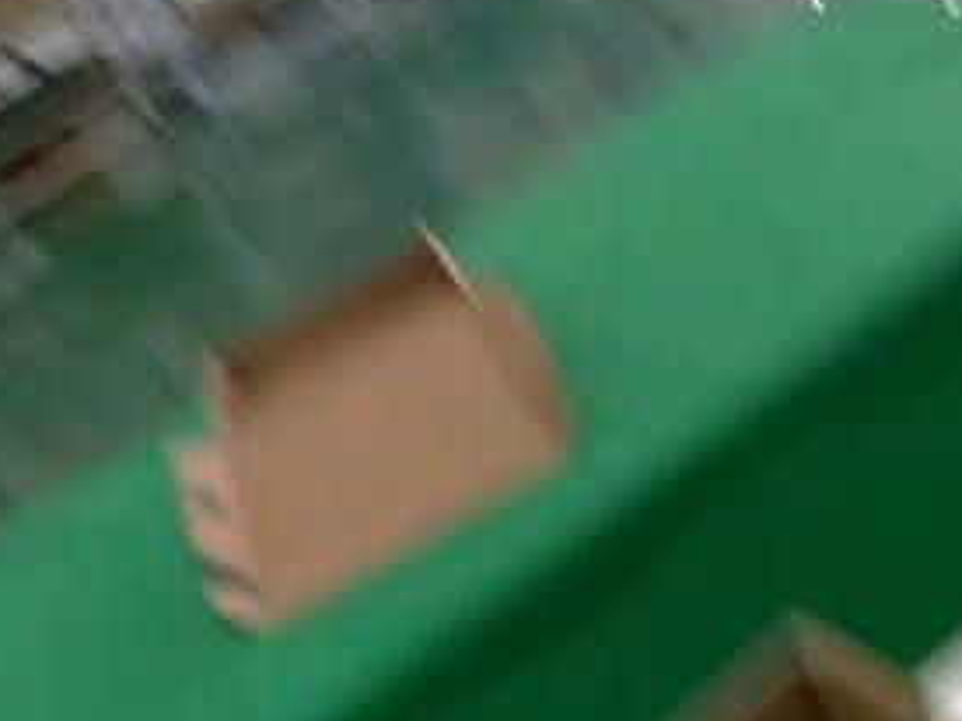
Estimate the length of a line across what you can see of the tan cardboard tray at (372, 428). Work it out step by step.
True span ≈ 29.8 cm
Edge pixels: (185, 522), (532, 324)
Apparent span = √((532 - 185)² + (522 - 324)²) = 400 px
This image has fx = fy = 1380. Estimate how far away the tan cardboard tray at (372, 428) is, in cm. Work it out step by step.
Depth = focal length · true span / apparent span = 1380 · 29.8 / 400 = 102.8 cm
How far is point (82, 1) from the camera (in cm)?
684.4
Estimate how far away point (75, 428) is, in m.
3.97
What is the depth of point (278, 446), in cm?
113.8
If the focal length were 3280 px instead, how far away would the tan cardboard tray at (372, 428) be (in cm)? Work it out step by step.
Depth = focal length · true span / apparent span = 3280 · 29.8 / 400 = 244.4 cm
